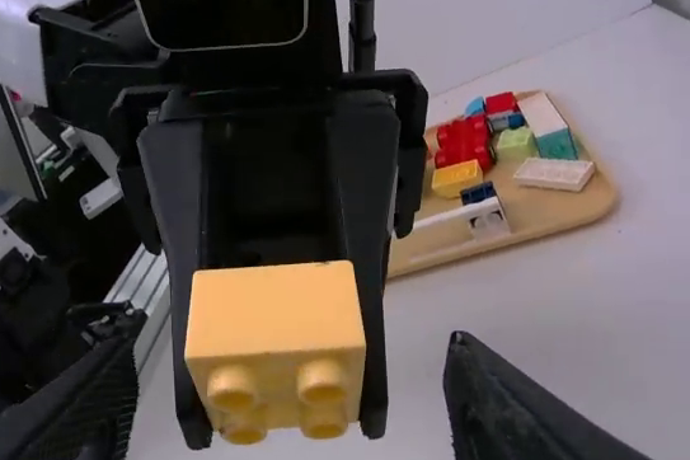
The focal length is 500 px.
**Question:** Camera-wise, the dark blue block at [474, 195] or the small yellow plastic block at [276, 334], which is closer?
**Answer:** It looks like the small yellow plastic block is nearer.

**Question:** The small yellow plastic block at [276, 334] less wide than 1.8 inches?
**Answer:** Yes.

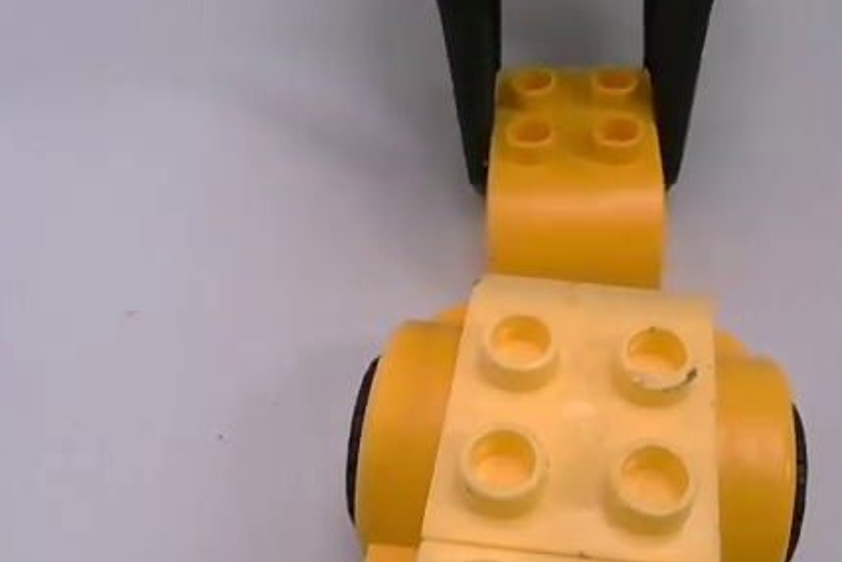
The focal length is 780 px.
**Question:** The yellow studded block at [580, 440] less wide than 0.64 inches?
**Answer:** No.

